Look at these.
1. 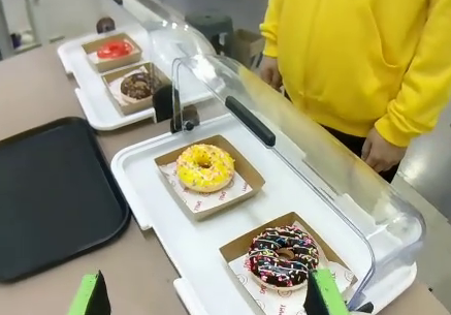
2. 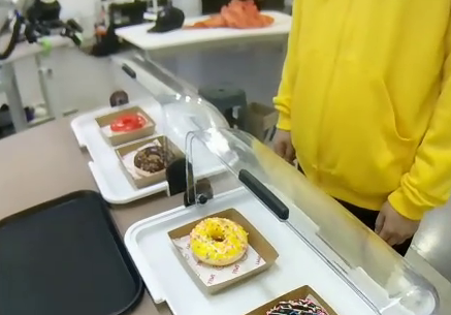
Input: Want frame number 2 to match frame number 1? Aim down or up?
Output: Down.
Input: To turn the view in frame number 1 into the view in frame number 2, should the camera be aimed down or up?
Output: Up.
